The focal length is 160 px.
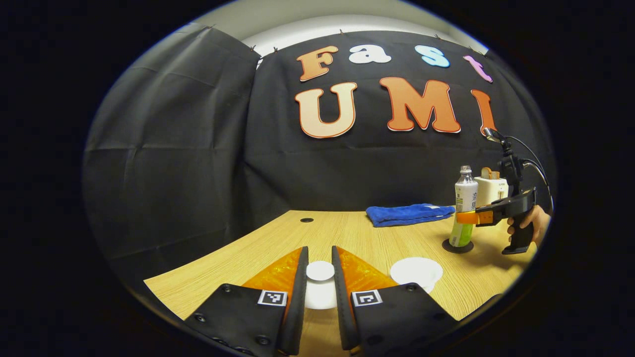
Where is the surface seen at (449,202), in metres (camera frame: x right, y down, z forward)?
(0.637, 0.118, 0.570)

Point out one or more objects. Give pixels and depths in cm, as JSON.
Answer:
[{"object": "teacup lid", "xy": [319, 271], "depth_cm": 10.1}]

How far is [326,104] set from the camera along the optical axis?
73.4 cm

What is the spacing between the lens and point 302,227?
0.586 metres

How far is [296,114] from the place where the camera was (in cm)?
79.4

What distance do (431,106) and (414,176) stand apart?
15.48 inches

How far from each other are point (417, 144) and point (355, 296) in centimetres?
73.0

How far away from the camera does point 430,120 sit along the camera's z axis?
21.38 inches

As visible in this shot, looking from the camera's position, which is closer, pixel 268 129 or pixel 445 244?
pixel 445 244

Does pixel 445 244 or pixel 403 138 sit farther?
pixel 403 138

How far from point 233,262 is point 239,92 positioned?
974 millimetres

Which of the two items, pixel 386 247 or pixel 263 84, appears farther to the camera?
pixel 263 84

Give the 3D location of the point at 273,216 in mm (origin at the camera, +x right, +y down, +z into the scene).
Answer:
(-262, 237, 891)

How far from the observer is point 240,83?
0.728m

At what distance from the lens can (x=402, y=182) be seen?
64.8 cm

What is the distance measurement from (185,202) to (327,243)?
55.5 centimetres

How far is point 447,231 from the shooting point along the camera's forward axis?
37.1cm

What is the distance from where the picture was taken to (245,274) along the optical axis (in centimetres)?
25.0
